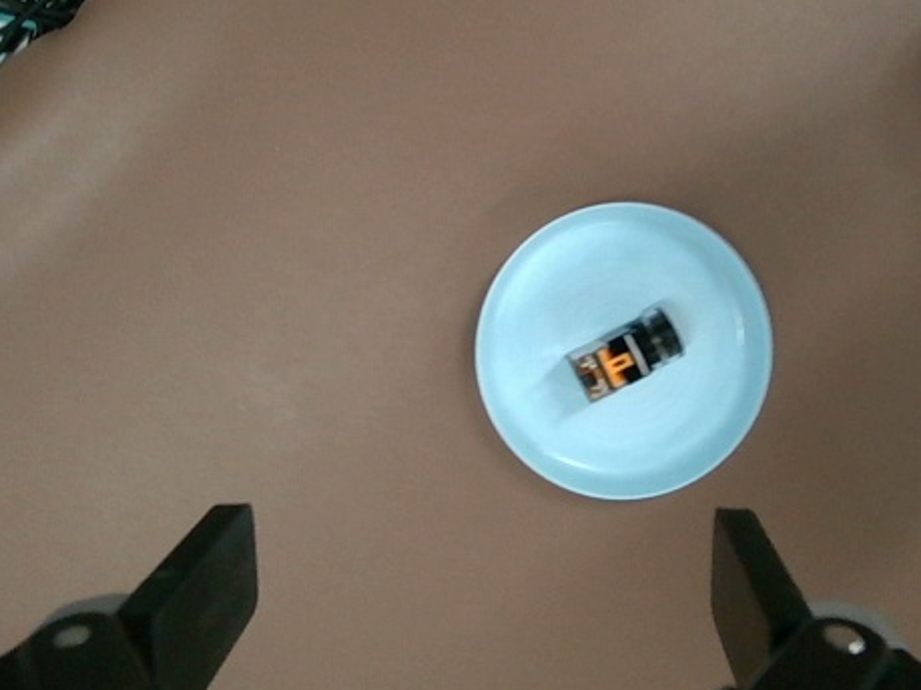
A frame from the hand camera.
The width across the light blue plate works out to 18.7 cm.
